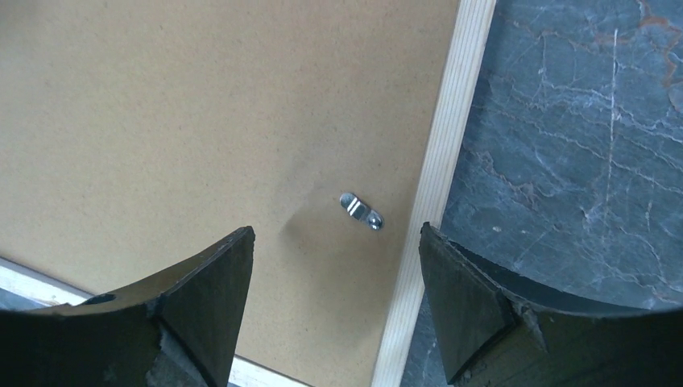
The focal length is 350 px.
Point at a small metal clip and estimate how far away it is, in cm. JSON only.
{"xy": [359, 210], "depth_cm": 17.0}
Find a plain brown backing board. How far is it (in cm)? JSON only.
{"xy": [200, 114], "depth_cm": 19.2}
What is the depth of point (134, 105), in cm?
20.5
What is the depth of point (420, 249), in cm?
14.6
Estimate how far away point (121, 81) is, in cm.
20.6
